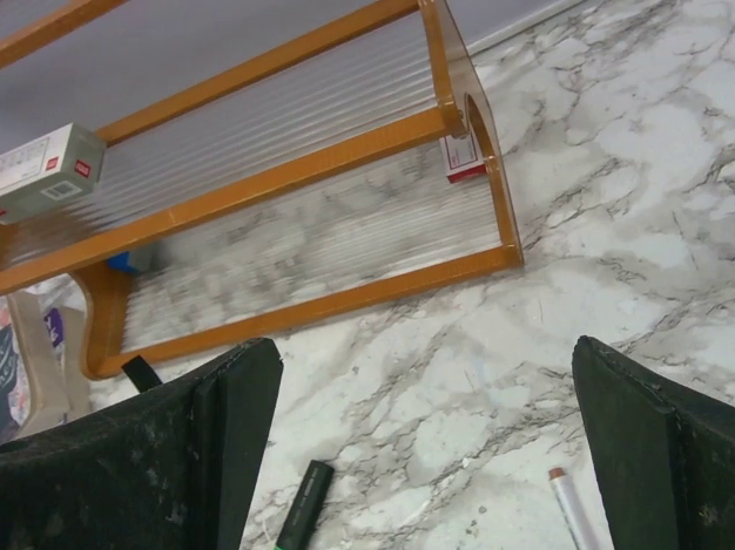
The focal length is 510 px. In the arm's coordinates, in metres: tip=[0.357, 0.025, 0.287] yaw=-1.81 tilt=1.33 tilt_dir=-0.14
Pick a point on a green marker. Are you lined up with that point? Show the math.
Green marker: pixel (305, 507)
Where the gripper would land if lowered straight down: (569, 452)
Error right in the picture ≈ -0.220 m
Error up in the picture ≈ -0.036 m
Picture right, in the arm's axes = (cos(yaw), sin(yaw)) = (cos(-1.81), sin(-1.81)) = (-0.237, -0.972)
Picture up, in the arm's axes = (-sin(yaw), cos(yaw)) = (0.972, -0.237)
Move = error right * picture right + error up * picture up = -0.220 * (-0.237, -0.972) + (-0.036) * (0.972, -0.237) = (0.017, 0.222) m
New position = tip + move = (0.357, 0.025) + (0.017, 0.222) = (0.374, 0.247) m
Distance to move = sqrt(0.017^2 + 0.222^2) = 0.223 m
Lined up (within 0.02 m)? 0.223 >= 0.02, so no
